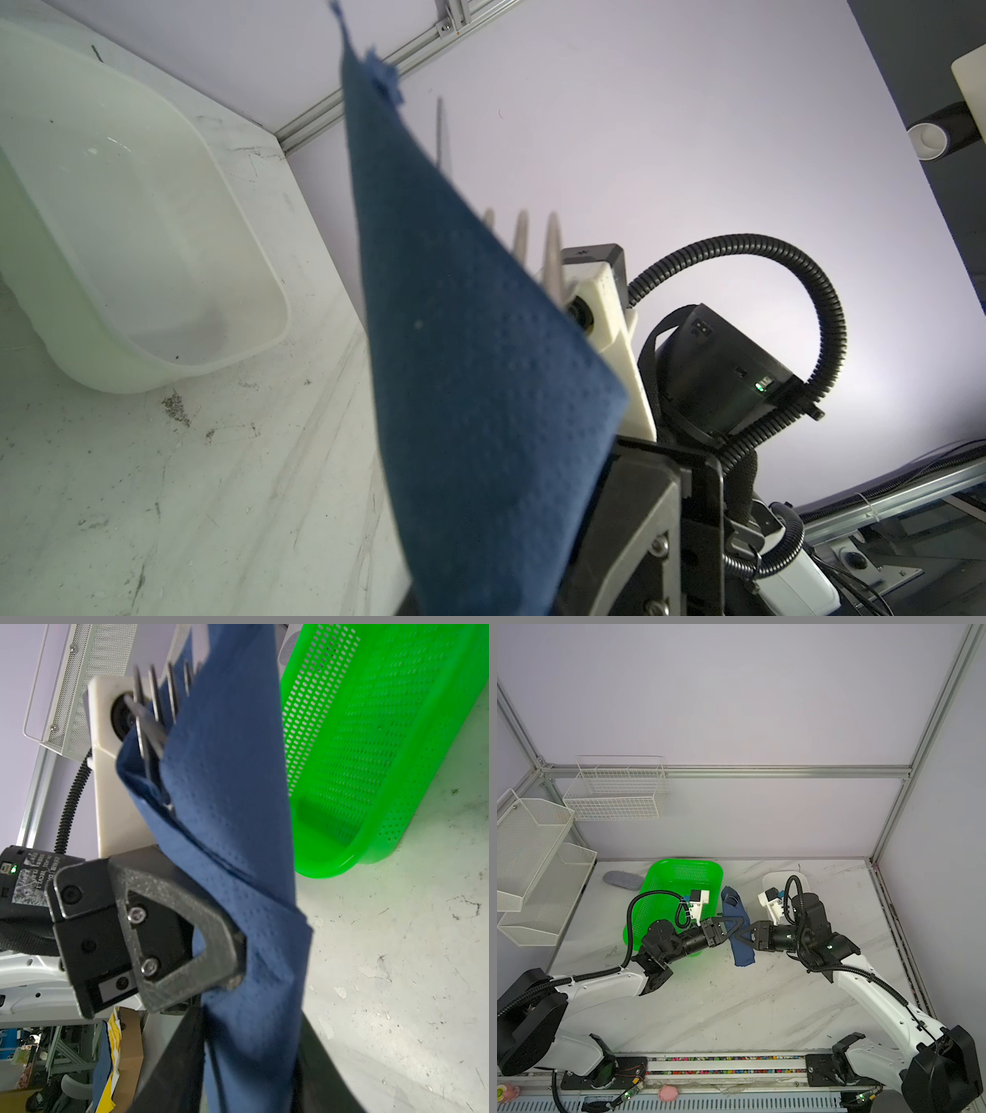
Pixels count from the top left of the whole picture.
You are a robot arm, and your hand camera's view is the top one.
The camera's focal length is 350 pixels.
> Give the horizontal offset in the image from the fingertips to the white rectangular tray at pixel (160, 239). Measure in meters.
left 0.306 m
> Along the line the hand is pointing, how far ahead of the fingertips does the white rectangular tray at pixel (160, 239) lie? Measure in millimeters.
approx. 266 mm
